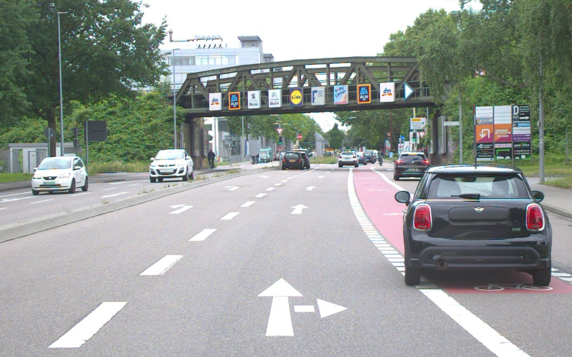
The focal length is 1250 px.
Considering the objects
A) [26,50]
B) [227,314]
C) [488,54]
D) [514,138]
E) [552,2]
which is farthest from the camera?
[514,138]

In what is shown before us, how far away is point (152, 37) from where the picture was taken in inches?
3091

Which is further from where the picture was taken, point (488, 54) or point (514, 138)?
point (514, 138)

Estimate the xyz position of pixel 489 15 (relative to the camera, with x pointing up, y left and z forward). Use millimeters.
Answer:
(8039, -10069, 61437)

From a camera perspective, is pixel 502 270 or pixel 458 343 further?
pixel 502 270

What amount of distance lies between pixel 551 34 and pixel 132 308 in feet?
105

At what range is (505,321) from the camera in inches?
448

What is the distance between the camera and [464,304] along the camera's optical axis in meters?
12.7

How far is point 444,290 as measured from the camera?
13.9 metres

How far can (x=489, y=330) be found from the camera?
10.8 metres

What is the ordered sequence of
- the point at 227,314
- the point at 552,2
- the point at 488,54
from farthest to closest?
the point at 488,54
the point at 552,2
the point at 227,314

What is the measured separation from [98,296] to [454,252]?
3.84 m

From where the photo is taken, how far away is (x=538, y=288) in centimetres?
1409

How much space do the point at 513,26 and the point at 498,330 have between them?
5198 centimetres

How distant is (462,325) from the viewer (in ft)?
36.4

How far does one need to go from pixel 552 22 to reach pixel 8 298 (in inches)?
1250

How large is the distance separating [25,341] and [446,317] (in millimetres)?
3900

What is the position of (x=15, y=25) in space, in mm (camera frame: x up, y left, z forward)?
(8659, 15438, 71063)

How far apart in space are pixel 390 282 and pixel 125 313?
162 inches

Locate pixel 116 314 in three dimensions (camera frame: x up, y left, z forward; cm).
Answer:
(-128, 161, 1179)

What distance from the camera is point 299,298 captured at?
13154 mm

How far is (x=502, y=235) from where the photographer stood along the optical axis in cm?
1350

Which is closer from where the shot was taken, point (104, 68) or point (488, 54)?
point (488, 54)
